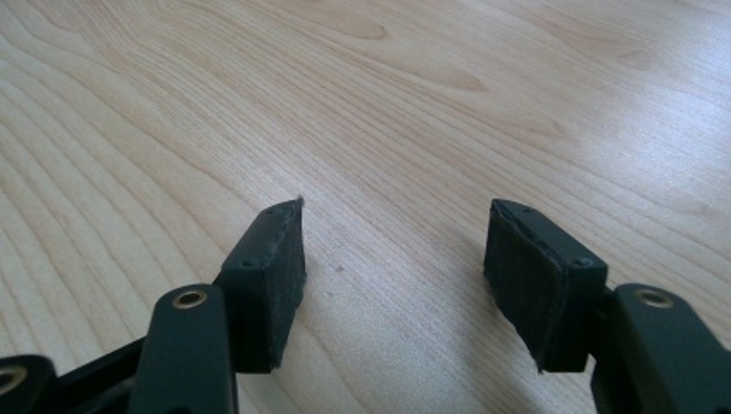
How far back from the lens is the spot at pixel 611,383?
6.2 cm.
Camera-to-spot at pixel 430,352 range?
9.8 cm.
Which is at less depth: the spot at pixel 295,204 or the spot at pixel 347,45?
The spot at pixel 295,204.
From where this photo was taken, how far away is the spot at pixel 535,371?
9.5 cm.
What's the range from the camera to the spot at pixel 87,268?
11.0 cm.
